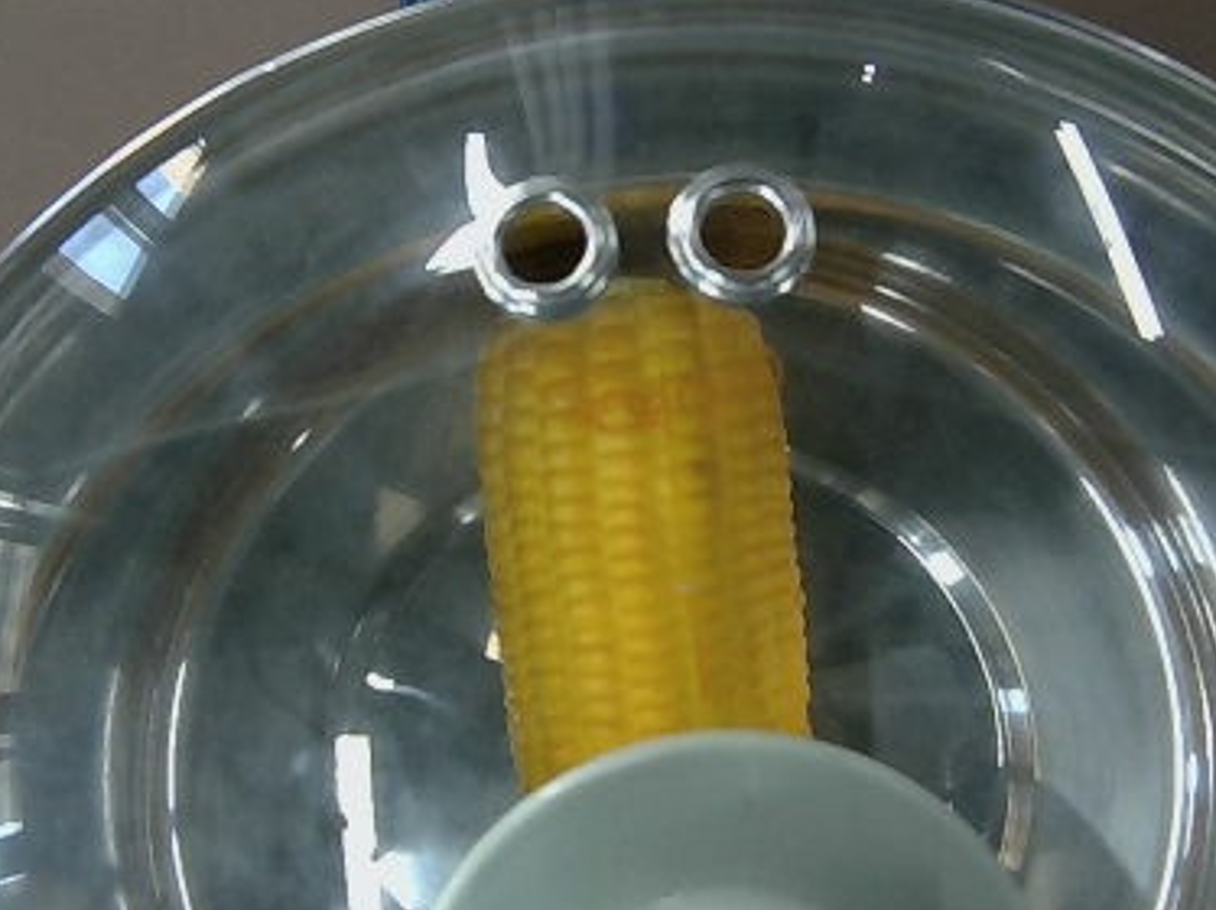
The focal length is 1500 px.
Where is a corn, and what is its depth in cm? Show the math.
Pixel: (632, 446)
Edges: (487, 544), (791, 511)
Apparent span = √((791 - 487)² + (544 - 511)²) = 306 px
True span ≈ 4.9 cm
Distance = focal length × true span / apparent span = 1500 × 4.9 / 306 = 24.0 cm
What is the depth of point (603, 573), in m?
0.230
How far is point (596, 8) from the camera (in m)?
0.200
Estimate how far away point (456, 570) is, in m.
0.285
